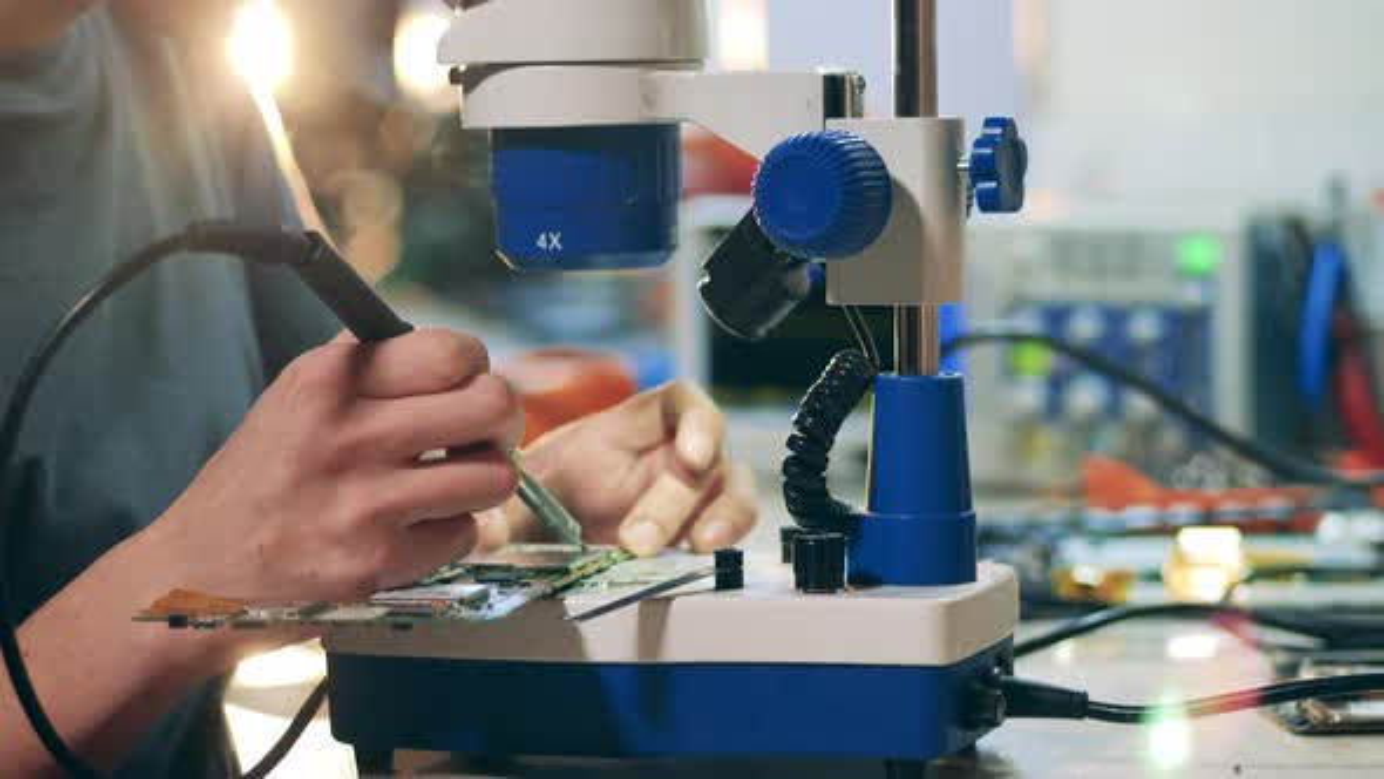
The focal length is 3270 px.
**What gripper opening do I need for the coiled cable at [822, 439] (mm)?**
Approximately 15 millimetres.

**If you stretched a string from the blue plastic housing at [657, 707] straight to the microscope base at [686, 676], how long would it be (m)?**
Approximately 0.015 metres.

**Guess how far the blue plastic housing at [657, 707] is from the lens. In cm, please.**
Approximately 111.3 centimetres.

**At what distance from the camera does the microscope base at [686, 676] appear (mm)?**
Approximately 1109 millimetres.

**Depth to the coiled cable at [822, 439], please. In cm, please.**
Approximately 113.5 centimetres.

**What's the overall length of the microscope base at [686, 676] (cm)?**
Approximately 23.0 centimetres.

